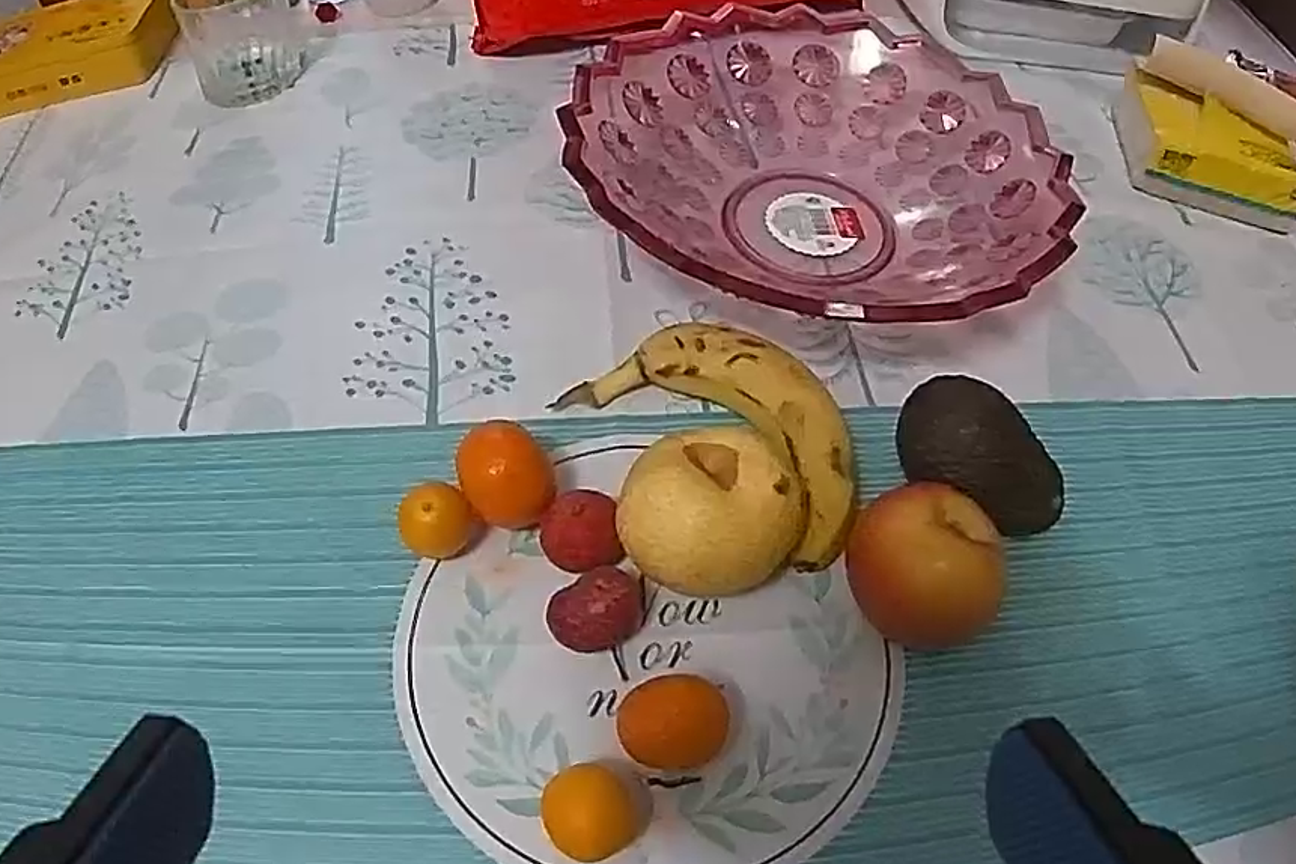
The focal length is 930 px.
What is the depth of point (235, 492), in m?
0.408
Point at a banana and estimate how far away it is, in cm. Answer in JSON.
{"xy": [741, 372], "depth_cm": 40.9}
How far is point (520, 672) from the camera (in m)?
0.359
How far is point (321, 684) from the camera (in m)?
0.356
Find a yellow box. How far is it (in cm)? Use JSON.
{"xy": [88, 45], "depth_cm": 58.9}
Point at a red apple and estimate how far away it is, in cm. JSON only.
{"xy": [924, 556], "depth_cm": 32.4}
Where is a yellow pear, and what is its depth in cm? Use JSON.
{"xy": [708, 500], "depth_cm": 33.3}
